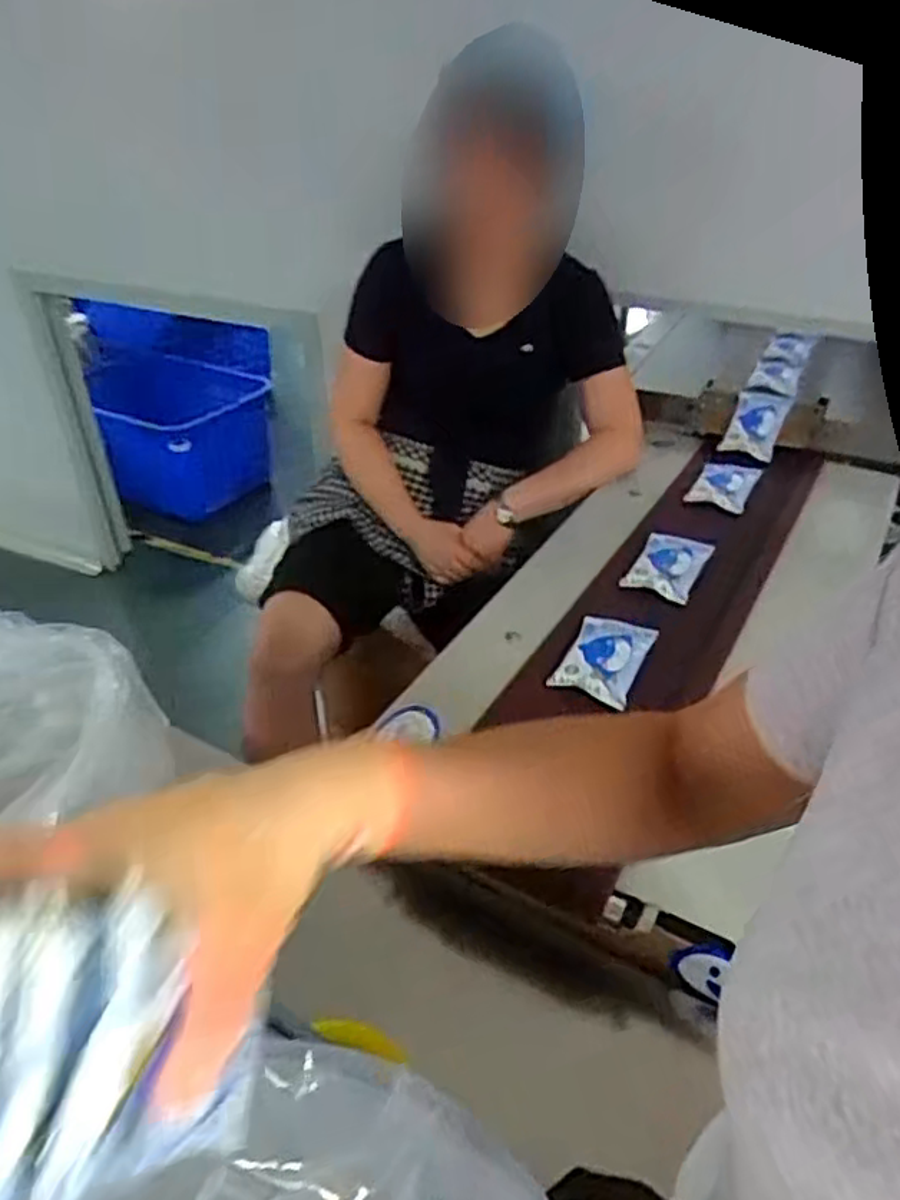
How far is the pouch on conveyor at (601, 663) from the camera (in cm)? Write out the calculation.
Edges: (624, 621), (589, 698)
Physical size: about 9.6 cm
Size in pixels = sqrt((624 - 589)^2 + (698 - 621)^2) = 85 px
Focal length: about 820 px
Distance from the camera = focal length * physical size / size in pixels = 820 * 9.6 / 85 = 92.6 cm
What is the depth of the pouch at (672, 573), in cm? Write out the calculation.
Edges: (619, 586), (714, 546)
Physical size: about 13.3 cm
Size in pixels = sqrt((714 - 619)^2 + (586 - 546)^2) = 103 px
Distance from the camera = focal length * physical size / size in pixels = 820 * 13.3 / 103 = 105.9 cm
